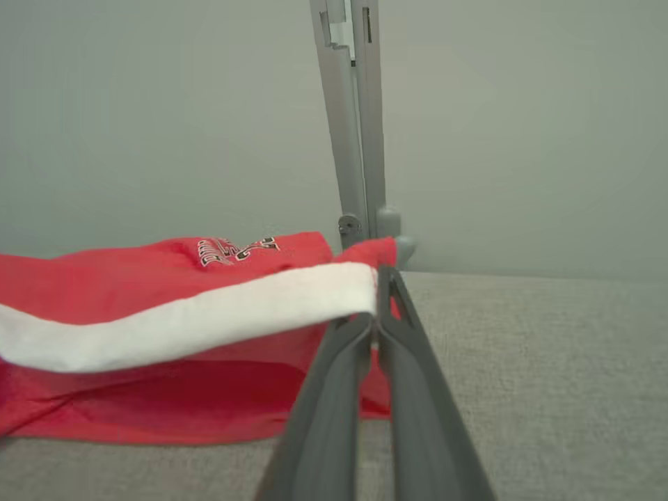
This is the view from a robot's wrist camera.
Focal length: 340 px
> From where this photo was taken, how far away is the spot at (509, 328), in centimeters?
about 21.3 cm
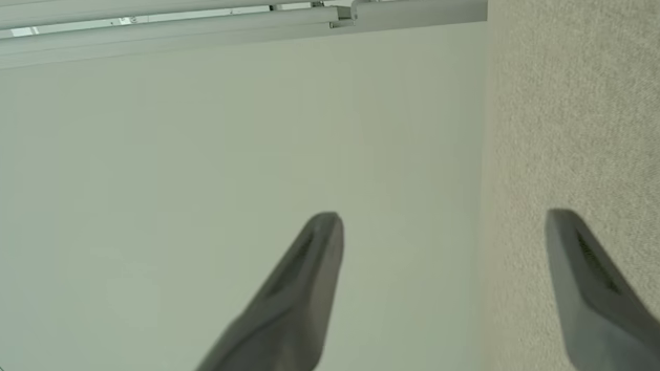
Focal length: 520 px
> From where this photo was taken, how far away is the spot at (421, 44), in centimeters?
about 74.0 cm
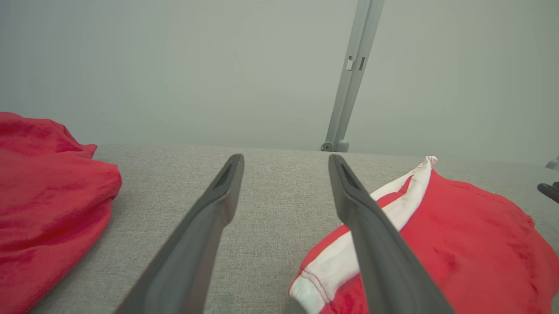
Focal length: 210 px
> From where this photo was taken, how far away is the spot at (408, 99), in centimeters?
about 64.9 cm
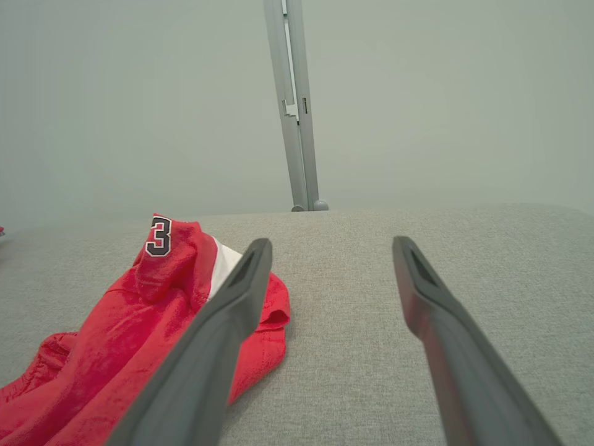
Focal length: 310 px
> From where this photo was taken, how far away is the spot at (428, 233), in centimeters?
about 39.3 cm
